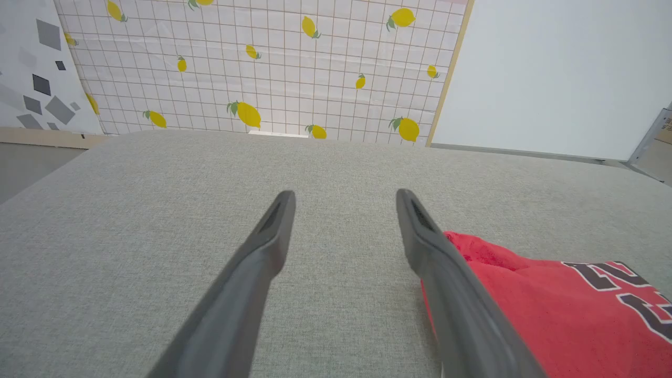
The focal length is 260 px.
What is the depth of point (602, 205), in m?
0.343
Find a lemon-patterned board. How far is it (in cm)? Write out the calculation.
Pixel: (262, 68)
Endpoints: (78, 72), (448, 72)
Span in pixels = 448 - 78 = 370 px
True span: about 126.7 cm
Distance from the camera = focal length * true span / span in pixels = 260 * 126.7 / 370 = 89.0 cm
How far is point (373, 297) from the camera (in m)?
0.200
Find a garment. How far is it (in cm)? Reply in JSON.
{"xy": [551, 309], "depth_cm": 16.8}
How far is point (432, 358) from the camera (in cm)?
16.9
